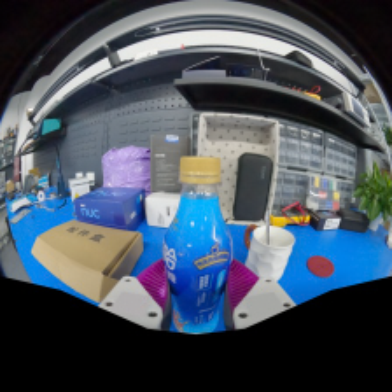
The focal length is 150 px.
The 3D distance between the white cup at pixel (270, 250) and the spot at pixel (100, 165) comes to 38.6 inches.
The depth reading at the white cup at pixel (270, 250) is 8.2 inches.
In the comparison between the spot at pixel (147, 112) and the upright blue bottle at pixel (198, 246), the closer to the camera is the upright blue bottle at pixel (198, 246).
